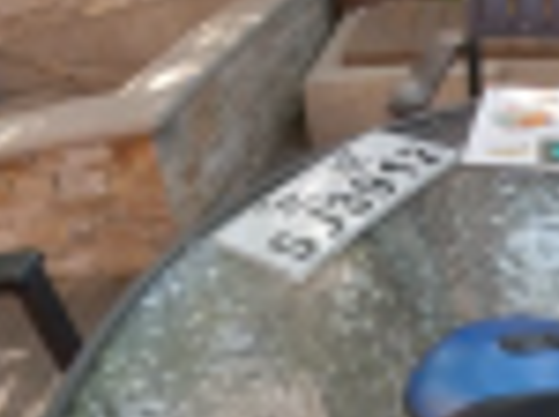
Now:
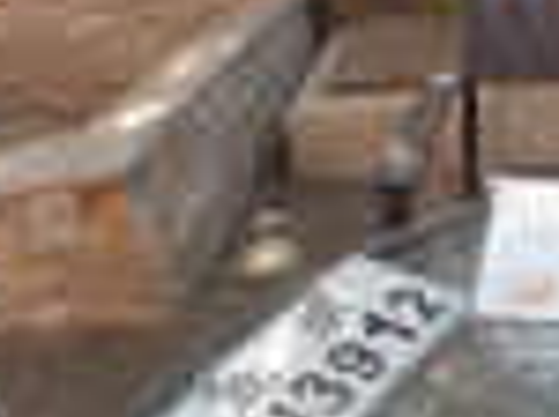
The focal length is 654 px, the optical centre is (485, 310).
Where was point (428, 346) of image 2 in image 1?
[427, 179]
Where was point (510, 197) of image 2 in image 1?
[495, 98]
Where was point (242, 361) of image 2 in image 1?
[285, 190]
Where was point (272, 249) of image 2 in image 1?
hidden
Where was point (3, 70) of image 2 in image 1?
[26, 45]
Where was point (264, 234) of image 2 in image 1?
hidden
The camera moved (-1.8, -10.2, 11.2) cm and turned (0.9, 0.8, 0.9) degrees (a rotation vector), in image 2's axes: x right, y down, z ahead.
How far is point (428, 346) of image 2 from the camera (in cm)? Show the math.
Match in image 1: (427, 179)
Lens distortion: small
Corrected for the turn = (427, 179) rotated by (-0.9, -0.8, -0.9) degrees = (416, 190)
Parallax in y = 190 − 346 = -156 px
Pixels from centre = 190 − 310 = -120 px
Depth = (focal length × move down − pixels from centre × move ahead) / parallax = (654 × (-10.2) − (-120) × 11.2) / (-156) = (-6670.8 − (-1344)) / (-156) = -5326.8 / (-156) = 34.1 cm
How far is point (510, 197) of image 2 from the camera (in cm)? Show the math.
Match in image 1: (495, 98)
Lens distortion: too large to triangulate
Estimated depth ≈ 45.6 cm
